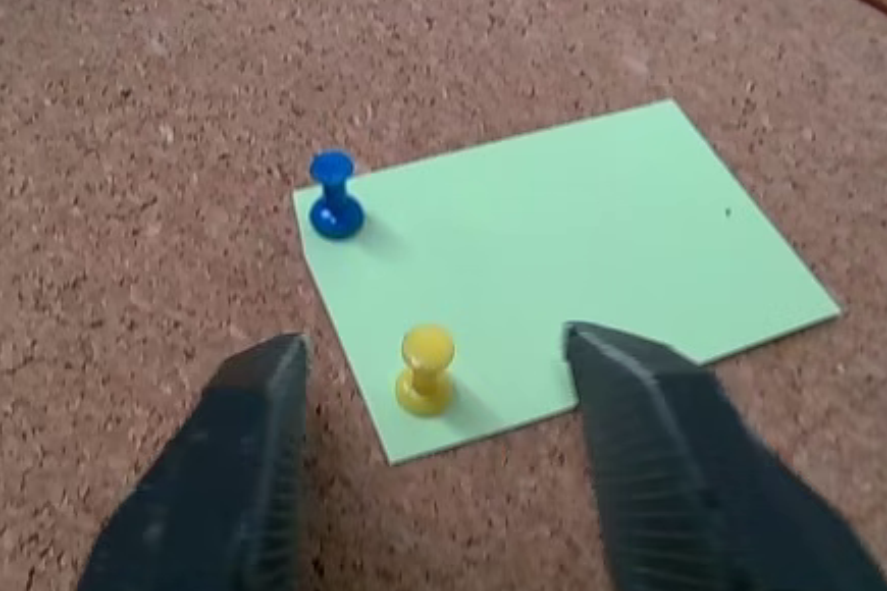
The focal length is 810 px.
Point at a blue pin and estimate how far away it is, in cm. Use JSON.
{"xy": [333, 196], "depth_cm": 12.5}
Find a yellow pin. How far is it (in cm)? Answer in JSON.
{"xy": [425, 365], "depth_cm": 10.3}
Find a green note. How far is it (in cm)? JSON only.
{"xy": [563, 265], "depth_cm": 12.9}
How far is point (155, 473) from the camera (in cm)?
7.1
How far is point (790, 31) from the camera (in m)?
0.174
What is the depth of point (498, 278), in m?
0.127
